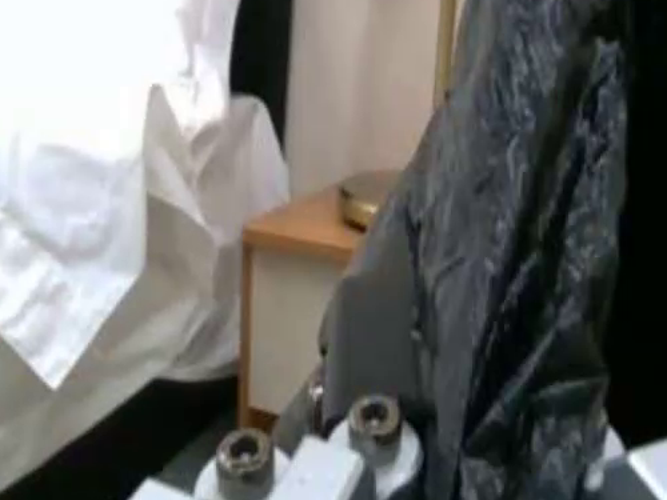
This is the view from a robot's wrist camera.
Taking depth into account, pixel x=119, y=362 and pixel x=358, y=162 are 54 centimetres apart.
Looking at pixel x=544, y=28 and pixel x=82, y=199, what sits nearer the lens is pixel x=544, y=28.
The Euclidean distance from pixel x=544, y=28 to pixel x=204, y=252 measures 50 centimetres.
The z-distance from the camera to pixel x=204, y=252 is 59 centimetres.
